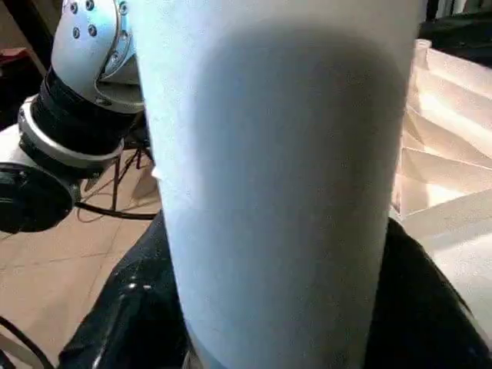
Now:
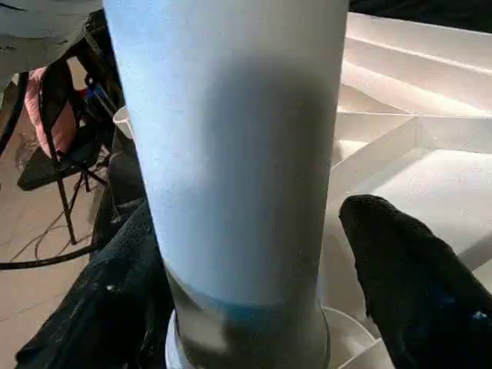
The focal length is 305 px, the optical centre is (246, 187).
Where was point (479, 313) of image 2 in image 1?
out of view
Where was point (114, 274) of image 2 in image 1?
on the gripper
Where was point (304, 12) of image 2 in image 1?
out of view
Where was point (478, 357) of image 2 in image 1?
out of view
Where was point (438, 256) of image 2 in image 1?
on the gripper
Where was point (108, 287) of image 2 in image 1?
on the gripper
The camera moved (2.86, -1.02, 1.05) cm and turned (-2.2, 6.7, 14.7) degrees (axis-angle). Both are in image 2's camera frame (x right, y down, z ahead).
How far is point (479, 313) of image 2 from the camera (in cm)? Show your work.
Match in image 1: out of view, so can't triangulate
Estimated depth ~ 5.5 cm
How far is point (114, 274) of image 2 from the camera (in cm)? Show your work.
Match in image 1: it moves with the camera, so can't triangulate
Estimated depth ~ 6.6 cm
